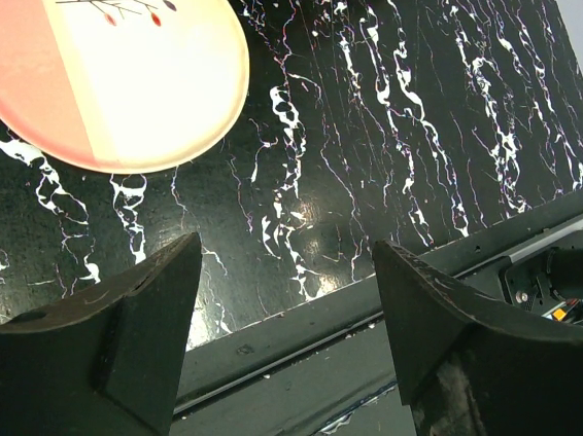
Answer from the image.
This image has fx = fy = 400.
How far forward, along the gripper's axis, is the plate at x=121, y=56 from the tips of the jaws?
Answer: 21 cm
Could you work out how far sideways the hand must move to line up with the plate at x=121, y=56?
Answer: left by 14 cm
